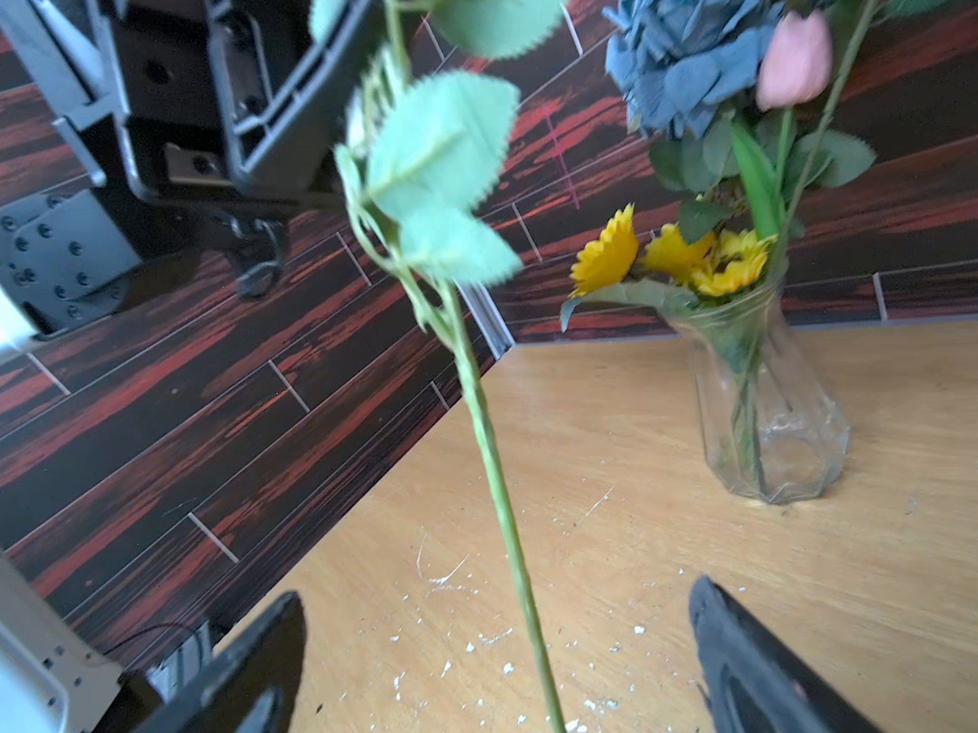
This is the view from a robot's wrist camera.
If the items were listed from top to bottom as they appear in the image, would the vase at pixel [775, 430] come after the pink tulip bud at pixel [797, 66]?
(a) no
(b) yes
b

Which edge of the pink tulip bud at pixel [797, 66], right or left as the camera sees it, should a person grab to hold it at the end nearest the gripper?
(a) right
(b) left
b

If the pink tulip bud at pixel [797, 66] swapped spots with whatever lies at the centre of the frame, would the centre item head left or right?
(a) left
(b) right
b

